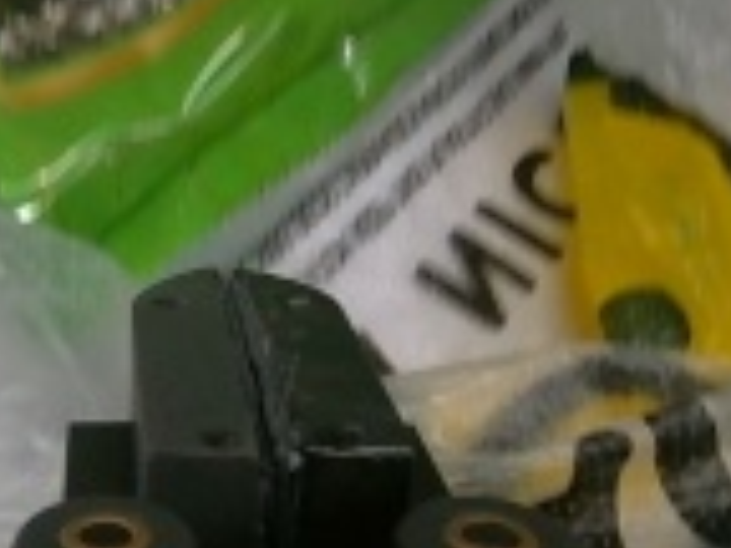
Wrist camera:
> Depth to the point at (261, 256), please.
14.7 centimeters
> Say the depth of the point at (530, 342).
16.3 centimeters
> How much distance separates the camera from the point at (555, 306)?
16.7 centimeters
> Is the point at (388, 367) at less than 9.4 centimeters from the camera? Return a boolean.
false
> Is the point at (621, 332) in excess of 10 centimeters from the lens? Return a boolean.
true
